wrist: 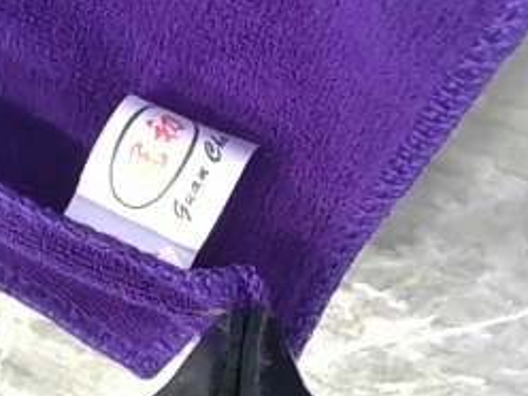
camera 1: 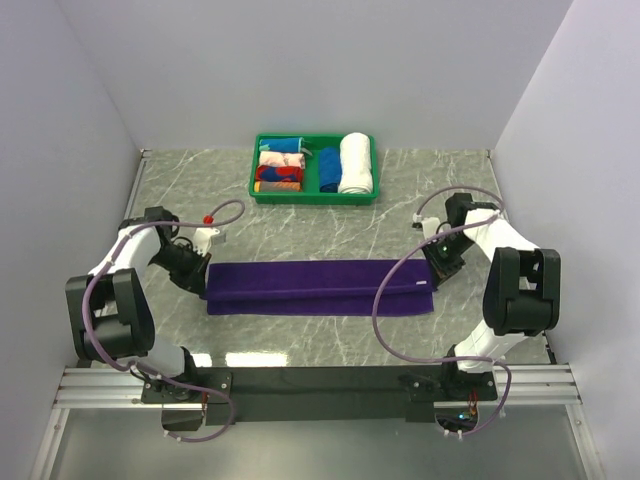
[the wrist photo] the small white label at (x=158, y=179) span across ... 0.026 meters
